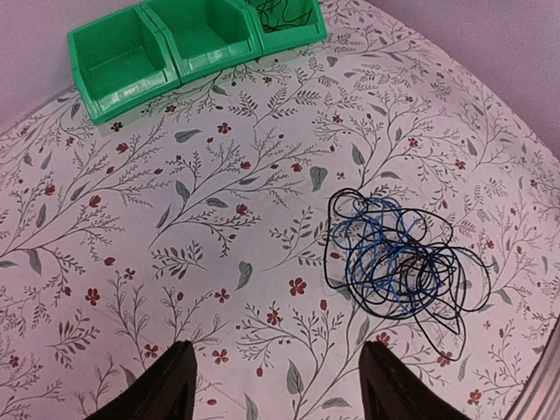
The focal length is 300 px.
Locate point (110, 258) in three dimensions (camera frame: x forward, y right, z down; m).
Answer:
(0.261, -0.164, 0.052)

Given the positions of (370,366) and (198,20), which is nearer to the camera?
(370,366)

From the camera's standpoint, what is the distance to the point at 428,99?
0.408 metres

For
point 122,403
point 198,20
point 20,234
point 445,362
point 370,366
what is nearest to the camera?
point 122,403

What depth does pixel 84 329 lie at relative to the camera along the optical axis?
0.225 meters

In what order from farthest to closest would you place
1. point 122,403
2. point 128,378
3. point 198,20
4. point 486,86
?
point 486,86
point 198,20
point 128,378
point 122,403

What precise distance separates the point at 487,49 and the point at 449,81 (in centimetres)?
16.5

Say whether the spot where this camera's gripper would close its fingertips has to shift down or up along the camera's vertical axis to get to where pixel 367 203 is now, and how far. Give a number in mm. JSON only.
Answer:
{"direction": "up", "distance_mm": 54}

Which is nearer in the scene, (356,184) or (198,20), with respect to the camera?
(356,184)

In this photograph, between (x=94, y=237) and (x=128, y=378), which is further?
(x=94, y=237)

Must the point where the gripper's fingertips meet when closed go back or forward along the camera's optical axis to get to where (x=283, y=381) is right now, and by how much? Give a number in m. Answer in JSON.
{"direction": "forward", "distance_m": 0.131}

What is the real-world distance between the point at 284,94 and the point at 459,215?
271 millimetres

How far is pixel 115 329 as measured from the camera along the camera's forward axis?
0.755 feet

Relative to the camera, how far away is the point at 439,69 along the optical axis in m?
0.457

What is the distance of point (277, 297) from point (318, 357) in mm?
65

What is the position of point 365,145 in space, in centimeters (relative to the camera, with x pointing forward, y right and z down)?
(34.8, 10.7, -7.3)

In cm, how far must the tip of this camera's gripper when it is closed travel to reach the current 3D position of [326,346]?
17.0

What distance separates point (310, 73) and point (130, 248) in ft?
1.097

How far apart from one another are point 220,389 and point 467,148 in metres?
0.431

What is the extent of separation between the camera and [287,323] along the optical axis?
0.249 meters

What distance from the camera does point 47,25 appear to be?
0.289 meters

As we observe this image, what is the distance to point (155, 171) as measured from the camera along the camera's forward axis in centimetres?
31.0

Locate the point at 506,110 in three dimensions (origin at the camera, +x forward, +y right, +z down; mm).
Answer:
(433, 436, -181)

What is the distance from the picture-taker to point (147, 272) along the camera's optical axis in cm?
25.9

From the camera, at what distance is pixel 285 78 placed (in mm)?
395

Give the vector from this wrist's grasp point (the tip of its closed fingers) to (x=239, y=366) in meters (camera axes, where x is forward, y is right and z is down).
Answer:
(0.134, -0.033, 0.085)

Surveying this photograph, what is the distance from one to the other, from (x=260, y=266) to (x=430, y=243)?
18.5 centimetres
